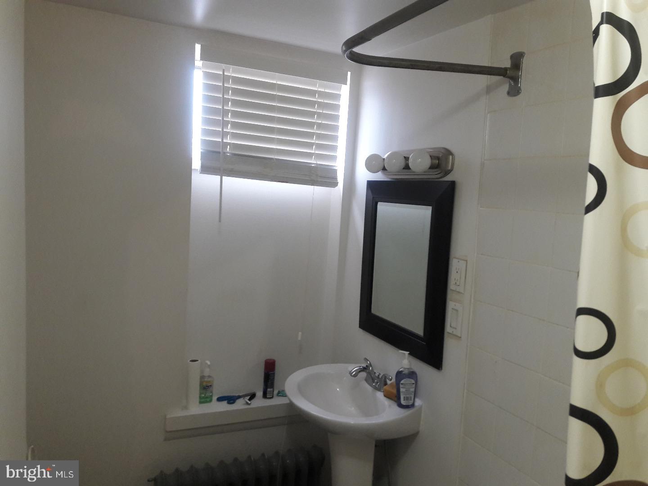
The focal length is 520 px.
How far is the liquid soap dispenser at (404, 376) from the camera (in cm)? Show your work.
Endpoints: (405, 351), (405, 408)
Physical size ≈ 21.5 cm
Size in pixels = 408 − 351 = 57 px
Depth = focal length × physical size / size in pixels = 520 × 21.5 / 57 = 196.1 cm
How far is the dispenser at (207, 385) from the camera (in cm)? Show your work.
Endpoints: (207, 360), (205, 404)
Physical size ≈ 20.0 cm
Size in pixels = √((207 − 205)² + (404 − 360)²) = 44 px
Depth = focal length × physical size / size in pixels = 520 × 20.0 / 44 = 236.4 cm
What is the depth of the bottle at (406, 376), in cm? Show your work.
Endpoints: (406, 351), (406, 409)
Physical size ≈ 21.6 cm
Size in pixels = 409 − 351 = 58 px
Depth = focal length × physical size / size in pixels = 520 × 21.6 / 58 = 193.7 cm
